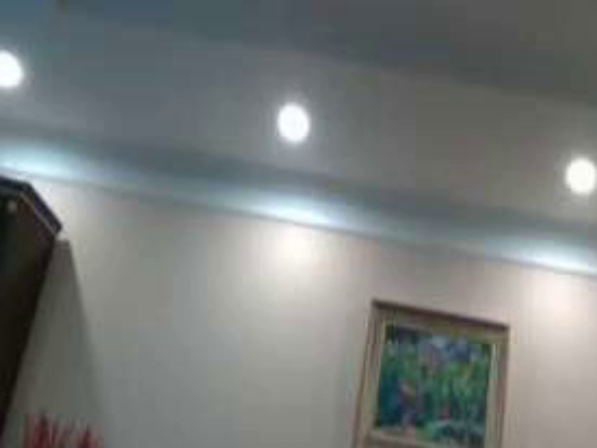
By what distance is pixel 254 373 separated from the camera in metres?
3.98

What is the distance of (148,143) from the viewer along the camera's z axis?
175.59 inches

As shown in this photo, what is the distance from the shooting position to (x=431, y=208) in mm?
4122

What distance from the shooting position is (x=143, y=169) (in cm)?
445.9

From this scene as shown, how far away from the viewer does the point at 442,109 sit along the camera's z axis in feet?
11.33

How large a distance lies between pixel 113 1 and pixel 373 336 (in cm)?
180.7

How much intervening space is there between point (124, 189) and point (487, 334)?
2.23 meters

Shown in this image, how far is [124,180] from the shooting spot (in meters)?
4.47

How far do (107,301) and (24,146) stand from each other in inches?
36.70

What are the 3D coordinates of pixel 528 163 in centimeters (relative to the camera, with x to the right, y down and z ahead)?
(123.2, -25.0, 363.1)

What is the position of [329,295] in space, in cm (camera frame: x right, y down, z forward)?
(19.0, 30.5, 407.4)

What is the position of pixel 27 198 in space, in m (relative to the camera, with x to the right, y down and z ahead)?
(-1.366, -0.097, 4.036)

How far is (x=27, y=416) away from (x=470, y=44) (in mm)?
2733

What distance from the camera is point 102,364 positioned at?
13.484 ft

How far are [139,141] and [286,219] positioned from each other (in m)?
0.94

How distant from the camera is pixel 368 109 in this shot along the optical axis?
3619 mm

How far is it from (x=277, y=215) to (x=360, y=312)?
673mm

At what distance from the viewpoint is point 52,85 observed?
421.1 centimetres
